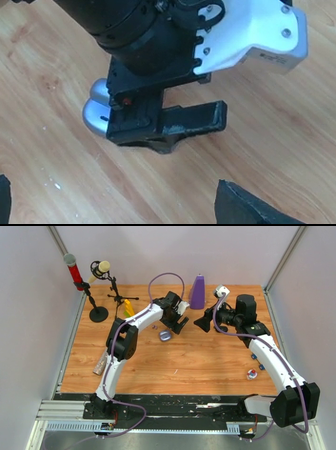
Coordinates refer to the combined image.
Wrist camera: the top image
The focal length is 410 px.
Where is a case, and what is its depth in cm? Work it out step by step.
Position in the image: (97, 103)
Opposite edges: (92, 131), (103, 78)
Span in the image = √((103 − 92)² + (131 − 78)²) = 54 px
True span ≈ 5.6 cm
Distance = focal length × true span ÷ span in the image = 410 × 5.6 ÷ 54 = 42.5 cm
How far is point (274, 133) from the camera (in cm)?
41.1
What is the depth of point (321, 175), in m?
0.388
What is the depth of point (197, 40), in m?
0.300
